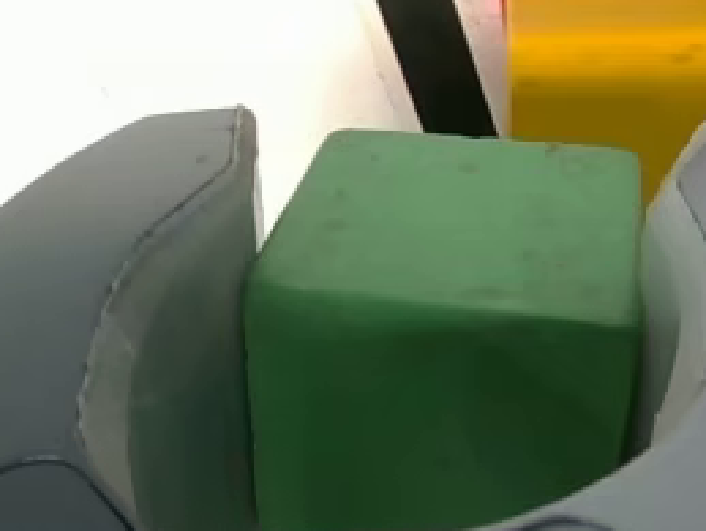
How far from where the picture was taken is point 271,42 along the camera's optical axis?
0.274 m

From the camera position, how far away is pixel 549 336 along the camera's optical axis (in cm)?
10.3

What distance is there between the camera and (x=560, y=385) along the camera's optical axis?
106mm

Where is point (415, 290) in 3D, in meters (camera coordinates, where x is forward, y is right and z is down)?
(0.107, 0.006, 0.002)

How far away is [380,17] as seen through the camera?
26.7 cm

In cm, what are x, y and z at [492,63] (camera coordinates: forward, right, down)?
(27.1, 3.5, -5.1)

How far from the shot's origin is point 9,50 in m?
0.281

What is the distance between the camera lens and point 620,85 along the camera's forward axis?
189 millimetres

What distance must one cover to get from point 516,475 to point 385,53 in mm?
178

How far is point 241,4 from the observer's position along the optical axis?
0.269 meters

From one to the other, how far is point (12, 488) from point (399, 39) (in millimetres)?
214

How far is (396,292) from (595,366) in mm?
20

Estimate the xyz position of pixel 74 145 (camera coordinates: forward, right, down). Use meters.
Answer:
(0.294, -0.079, -0.034)

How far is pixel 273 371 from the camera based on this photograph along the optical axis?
11.1cm

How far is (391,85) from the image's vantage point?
0.907 ft
